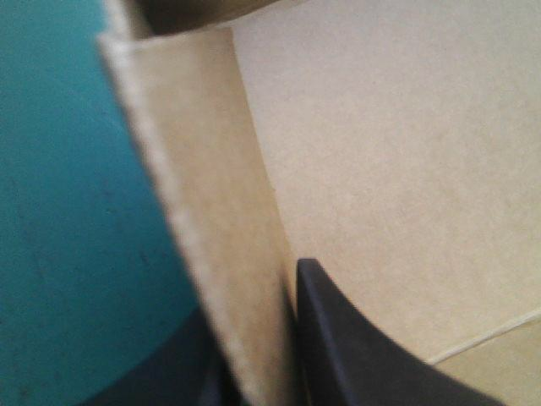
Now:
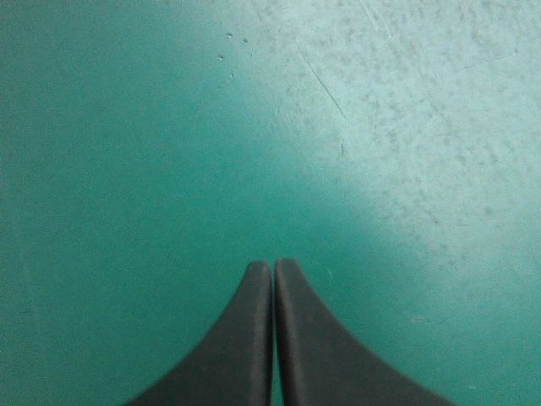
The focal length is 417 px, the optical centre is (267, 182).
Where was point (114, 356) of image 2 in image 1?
out of view
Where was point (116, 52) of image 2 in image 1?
out of view
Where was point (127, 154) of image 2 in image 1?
out of view
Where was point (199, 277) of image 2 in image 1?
out of view
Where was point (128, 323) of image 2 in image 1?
out of view
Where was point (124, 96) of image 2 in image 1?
out of view
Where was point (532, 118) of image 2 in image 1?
out of view
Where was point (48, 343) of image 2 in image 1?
out of view
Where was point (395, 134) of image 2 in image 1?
out of view
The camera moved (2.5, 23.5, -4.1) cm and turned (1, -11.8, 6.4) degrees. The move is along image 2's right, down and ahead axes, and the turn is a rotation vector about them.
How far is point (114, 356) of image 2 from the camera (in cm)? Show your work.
In image 1: out of view, so can't triangulate
Estimated depth ≈ 25.4 cm
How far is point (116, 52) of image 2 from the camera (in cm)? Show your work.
In image 1: out of view, so can't triangulate
Estimated depth ≈ 25.9 cm
